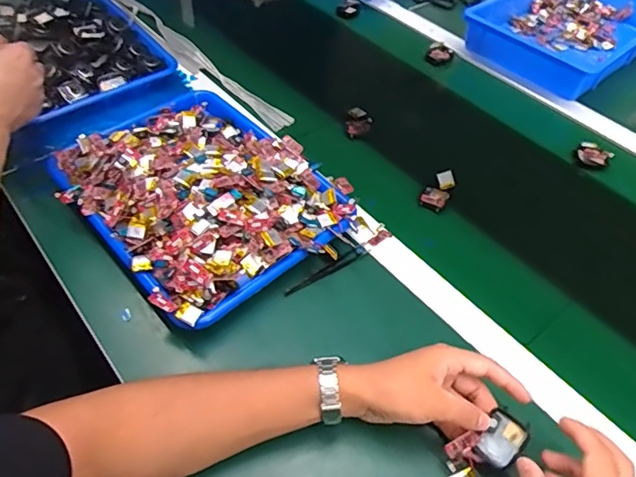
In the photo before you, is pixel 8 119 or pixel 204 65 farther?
pixel 204 65

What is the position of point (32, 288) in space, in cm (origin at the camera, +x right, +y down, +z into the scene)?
(-41.2, 7.2, 73.4)

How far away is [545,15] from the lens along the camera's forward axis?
95.1 centimetres

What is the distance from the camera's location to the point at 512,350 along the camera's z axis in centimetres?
53.0

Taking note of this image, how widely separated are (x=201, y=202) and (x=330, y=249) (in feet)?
0.489

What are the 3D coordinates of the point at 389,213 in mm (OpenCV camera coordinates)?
(89, -31, 636)

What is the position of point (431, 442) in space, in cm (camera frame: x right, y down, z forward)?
(10.3, 18.5, 46.2)

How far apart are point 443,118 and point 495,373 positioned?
0.926 metres

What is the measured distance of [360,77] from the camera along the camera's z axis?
150.6 cm

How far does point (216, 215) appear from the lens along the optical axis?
0.541 metres

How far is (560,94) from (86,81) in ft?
2.367

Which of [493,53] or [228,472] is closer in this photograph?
[228,472]

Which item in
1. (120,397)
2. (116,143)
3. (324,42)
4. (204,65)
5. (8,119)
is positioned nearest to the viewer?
(120,397)

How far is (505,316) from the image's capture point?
1.812ft

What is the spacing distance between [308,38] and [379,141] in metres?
0.361

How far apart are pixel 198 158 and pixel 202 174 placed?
0.131ft

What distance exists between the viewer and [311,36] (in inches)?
56.04

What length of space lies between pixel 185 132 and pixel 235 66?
2.870 ft

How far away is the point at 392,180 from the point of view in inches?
26.41

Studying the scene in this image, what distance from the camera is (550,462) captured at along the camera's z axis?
419 millimetres

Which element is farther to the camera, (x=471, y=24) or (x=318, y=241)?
(x=471, y=24)

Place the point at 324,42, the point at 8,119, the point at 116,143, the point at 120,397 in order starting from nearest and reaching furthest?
the point at 120,397
the point at 8,119
the point at 116,143
the point at 324,42

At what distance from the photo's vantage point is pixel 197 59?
80.8 centimetres
